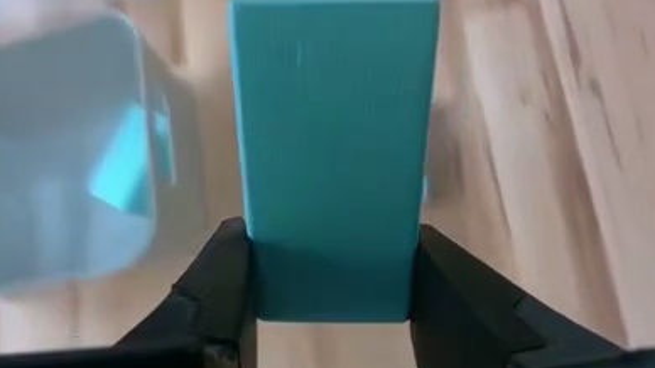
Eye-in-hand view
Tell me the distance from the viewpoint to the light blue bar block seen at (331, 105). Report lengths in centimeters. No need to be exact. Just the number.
8
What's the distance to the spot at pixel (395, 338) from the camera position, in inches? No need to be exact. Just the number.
12
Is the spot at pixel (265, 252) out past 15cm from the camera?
no
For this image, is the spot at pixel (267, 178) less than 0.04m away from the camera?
no
